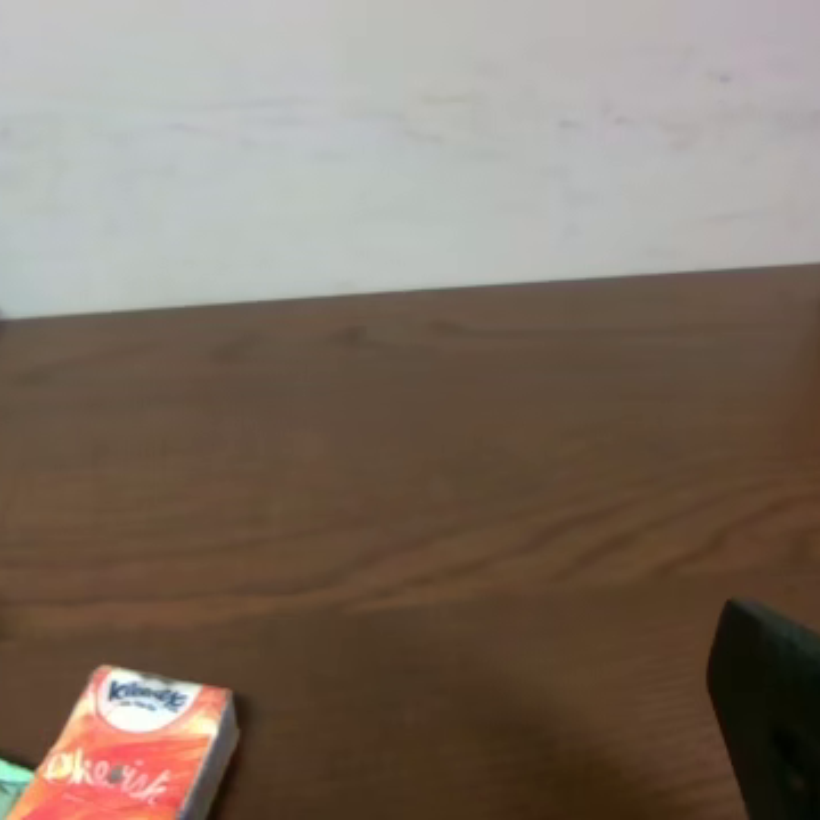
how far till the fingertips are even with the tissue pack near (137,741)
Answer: 9.8 centimeters.
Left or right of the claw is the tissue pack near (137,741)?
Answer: Left.
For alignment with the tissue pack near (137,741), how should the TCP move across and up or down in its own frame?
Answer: 6.0 centimeters left and 12.4 centimeters down.
